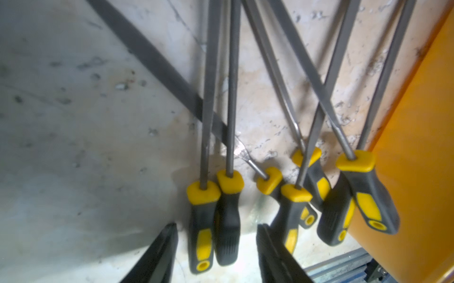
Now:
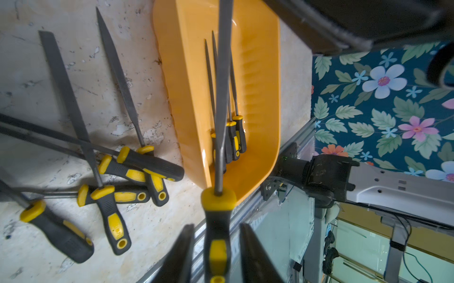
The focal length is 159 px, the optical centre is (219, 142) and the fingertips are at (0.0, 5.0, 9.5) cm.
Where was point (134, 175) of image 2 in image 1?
[322, 186]
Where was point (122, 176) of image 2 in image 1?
[311, 182]
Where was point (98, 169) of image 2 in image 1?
[308, 162]
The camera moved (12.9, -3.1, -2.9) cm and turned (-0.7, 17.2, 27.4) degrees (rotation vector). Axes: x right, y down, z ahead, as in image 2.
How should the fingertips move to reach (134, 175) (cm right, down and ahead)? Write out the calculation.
Same point in image 1: (322, 186)
Lens distortion: small
Corrected for the turn = (322, 186) rotated by (0.7, -17.2, -27.4) degrees = (272, 143)
Disparity in x = 272 − 134 = 138 px
Pixels from centre = 272 − 219 = 53 px
Depth = (focal length × move right − pixels from centre × move ahead) ÷ disparity = (159 × 12.9 − 53 × (-2.9)) ÷ 138 = (2051.1 − (-153.7)) ÷ 138 = 2204.8 ÷ 138 = 16.0 cm
Right of the camera ≈ -8.6 cm
Down from the camera ≈ 3.1 cm
Offset = (right, down, depth) − fingertips = (-8.6, 3.1, 16.0) − (0.0, 5.0, 9.5) = (-8.6, -1.9, 6.5) cm
Is that point where the fingertips would close? no
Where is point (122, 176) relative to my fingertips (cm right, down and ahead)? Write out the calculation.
Same point in image 1: (311, 182)
Lens distortion: small
Corrected for the turn = (311, 182) rotated by (0.7, -17.2, -27.4) degrees = (263, 145)
Disparity in x = 263 − 122 = 141 px
Pixels from centre = 263 − 219 = 44 px
Depth = (focal length × move right − pixels from centre × move ahead) ÷ disparity = (159 × 12.9 − 44 × (-2.9)) ÷ 141 = (2051.1 − (-127.6)) ÷ 141 = 2178.7 ÷ 141 = 15.5 cm
Right of the camera ≈ -9.5 cm
Down from the camera ≈ 3.1 cm
Offset = (right, down, depth) − fingertips = (-9.5, 3.1, 15.5) − (0.0, 5.0, 9.5) = (-9.5, -1.9, 6.0) cm
Is that point where the fingertips would close? no
